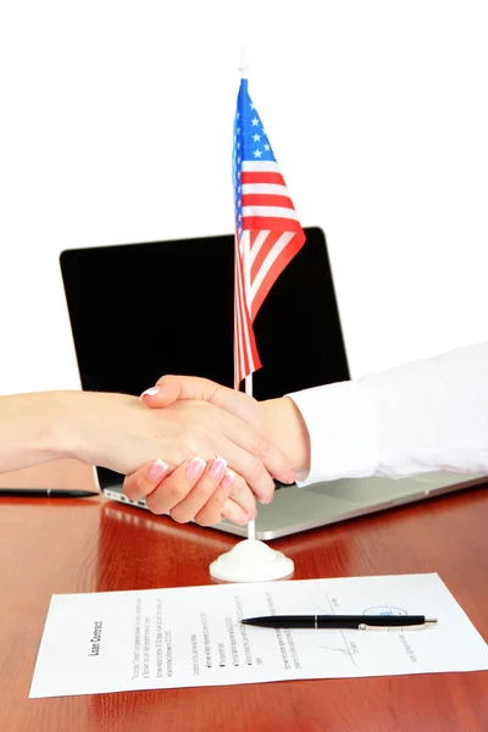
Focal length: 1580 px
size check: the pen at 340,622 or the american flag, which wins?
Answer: The american flag
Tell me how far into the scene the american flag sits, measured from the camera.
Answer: About 1.33 m
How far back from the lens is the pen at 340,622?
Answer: About 1.11 m
